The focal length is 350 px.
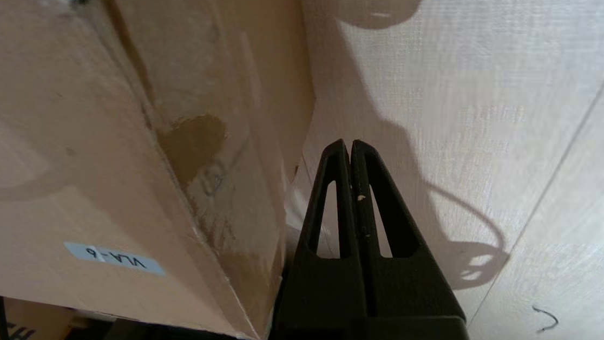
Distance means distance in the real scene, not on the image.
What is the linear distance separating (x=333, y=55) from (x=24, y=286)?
20.2 cm

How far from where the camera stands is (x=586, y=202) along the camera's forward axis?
0.919ft

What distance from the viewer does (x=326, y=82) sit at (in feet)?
0.80

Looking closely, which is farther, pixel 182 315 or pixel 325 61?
pixel 325 61

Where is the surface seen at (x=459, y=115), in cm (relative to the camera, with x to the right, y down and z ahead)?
(11.1, -3.8, 23.9)

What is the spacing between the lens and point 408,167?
0.29m

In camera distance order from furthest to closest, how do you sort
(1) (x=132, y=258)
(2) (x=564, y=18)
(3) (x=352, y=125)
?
(3) (x=352, y=125) → (2) (x=564, y=18) → (1) (x=132, y=258)

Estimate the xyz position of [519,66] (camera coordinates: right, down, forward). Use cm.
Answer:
(13.1, -6.2, 20.1)

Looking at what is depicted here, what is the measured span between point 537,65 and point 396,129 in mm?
99

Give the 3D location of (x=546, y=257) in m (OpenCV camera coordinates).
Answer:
(0.263, 0.094, 0.360)

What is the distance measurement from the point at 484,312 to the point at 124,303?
1.725 ft

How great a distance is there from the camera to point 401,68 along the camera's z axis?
220 mm

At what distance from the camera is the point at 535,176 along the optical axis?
0.887 ft

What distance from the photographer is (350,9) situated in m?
0.20

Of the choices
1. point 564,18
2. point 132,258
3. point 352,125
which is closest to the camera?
point 132,258

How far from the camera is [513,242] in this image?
350mm

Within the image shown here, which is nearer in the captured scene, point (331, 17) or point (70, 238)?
point (70, 238)

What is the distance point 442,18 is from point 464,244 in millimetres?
269

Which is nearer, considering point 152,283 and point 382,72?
point 152,283

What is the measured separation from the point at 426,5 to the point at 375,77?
0.06 metres

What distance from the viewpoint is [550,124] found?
0.748 ft

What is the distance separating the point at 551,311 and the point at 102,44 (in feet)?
1.93

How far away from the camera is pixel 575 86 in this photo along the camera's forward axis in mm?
203
